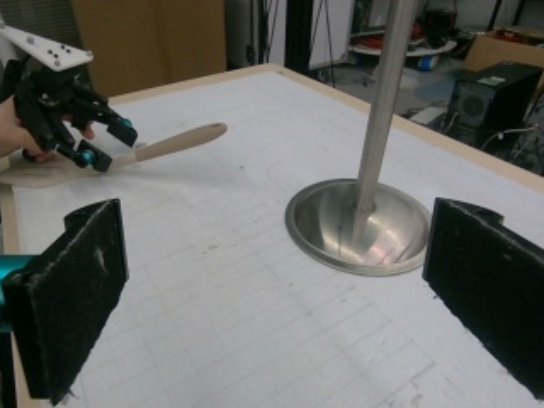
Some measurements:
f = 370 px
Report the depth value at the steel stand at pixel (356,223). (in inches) Somewhere near 14.4 inches.
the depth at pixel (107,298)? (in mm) Its depth is about 82 millimeters.
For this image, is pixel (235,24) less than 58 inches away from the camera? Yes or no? no
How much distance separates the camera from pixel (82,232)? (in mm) I'd estimate 72 millimeters.
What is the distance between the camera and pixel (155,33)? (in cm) 190.1 centimeters from the camera.
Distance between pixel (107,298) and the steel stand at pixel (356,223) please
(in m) ~0.306 meters
